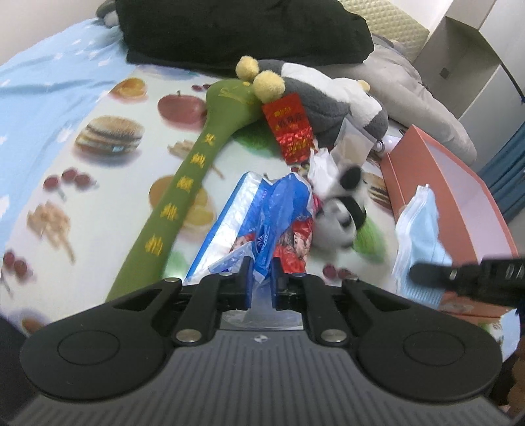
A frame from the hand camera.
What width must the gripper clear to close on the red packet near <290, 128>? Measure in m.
0.056 meters
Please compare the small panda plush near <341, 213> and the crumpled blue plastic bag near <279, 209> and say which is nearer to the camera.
the crumpled blue plastic bag
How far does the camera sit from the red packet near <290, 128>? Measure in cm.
34.4 centimeters
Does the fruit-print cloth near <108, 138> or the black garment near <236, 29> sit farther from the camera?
the black garment
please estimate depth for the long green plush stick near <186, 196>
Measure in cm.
23.4 centimeters
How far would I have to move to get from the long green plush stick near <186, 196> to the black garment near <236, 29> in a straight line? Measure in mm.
396 millimeters
